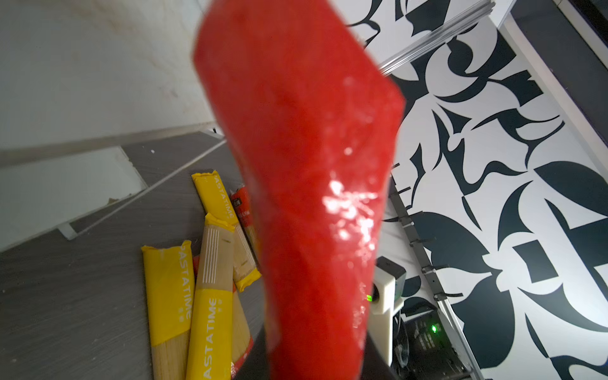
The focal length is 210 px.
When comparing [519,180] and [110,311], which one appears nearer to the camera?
[110,311]

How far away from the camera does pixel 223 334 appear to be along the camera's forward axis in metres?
0.404

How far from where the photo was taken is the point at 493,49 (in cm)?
66.4

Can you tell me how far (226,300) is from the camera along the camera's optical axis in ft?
1.434

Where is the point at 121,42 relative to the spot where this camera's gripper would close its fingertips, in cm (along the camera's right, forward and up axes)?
(-9.3, 1.0, 11.4)

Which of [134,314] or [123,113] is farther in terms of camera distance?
[134,314]

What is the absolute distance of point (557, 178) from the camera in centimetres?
57.8

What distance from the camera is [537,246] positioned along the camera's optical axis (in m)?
0.579

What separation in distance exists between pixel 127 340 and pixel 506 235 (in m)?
0.880

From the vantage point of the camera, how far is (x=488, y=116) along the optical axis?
25.58 inches

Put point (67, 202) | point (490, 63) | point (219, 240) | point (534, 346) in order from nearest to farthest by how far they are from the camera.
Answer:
point (67, 202), point (219, 240), point (534, 346), point (490, 63)

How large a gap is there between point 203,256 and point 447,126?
774 millimetres

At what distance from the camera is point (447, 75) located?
70.2cm

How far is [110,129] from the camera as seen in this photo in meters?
0.084

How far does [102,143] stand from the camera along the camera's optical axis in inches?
3.25

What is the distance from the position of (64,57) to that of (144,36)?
52mm

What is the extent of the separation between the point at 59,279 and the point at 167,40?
34.7 centimetres

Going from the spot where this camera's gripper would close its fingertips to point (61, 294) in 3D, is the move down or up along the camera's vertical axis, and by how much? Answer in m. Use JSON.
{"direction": "down", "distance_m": 0.087}

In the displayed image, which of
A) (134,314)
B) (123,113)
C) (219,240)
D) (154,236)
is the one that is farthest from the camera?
(219,240)

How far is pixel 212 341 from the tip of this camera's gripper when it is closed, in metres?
0.399

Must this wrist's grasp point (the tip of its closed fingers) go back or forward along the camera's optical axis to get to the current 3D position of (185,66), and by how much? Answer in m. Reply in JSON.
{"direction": "forward", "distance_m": 0.049}

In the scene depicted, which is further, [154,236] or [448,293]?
[448,293]

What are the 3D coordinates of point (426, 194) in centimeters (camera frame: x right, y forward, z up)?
(36.9, 68.7, -3.8)

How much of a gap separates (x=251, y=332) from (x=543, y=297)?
76.9cm

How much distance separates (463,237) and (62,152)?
2.633 feet

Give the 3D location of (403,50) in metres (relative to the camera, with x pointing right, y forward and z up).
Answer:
(0.314, 0.726, 0.420)

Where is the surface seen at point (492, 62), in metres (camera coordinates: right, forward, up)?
(0.563, 0.660, 0.347)
